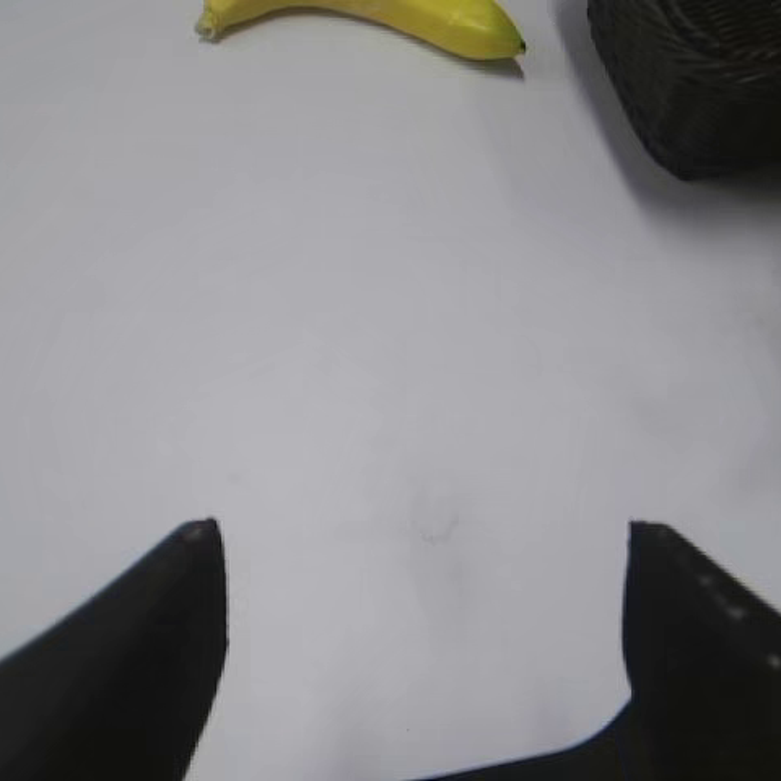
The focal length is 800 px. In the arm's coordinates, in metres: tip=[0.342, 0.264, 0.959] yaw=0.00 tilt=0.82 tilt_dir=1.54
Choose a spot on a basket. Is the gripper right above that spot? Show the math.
Basket: at (750, 98)
Where the gripper would land: (393, 701)
Error right in the picture: about 0.152 m
Error up in the picture: about 0.245 m
Picture right, in the arm's axes = (cos(yaw), sin(yaw)) = (cos(0.00), sin(0.00)) = (1.000, 0.000)
Picture up, in the arm's axes = (-sin(yaw), cos(yaw)) = (0.000, 1.000)
Move = error right * picture right + error up * picture up = 0.152 * (1.000, 0.000) + 0.245 * (0.000, 1.000) = (0.152, 0.245) m
Target = tip + move = (0.342, 0.264) + (0.152, 0.245) = (0.494, 0.509) m
Length of the move = sqrt(0.152^2 + 0.245^2) = 0.288 m
Lined up (within 0.02 m)? 0.288 >= 0.02, so no
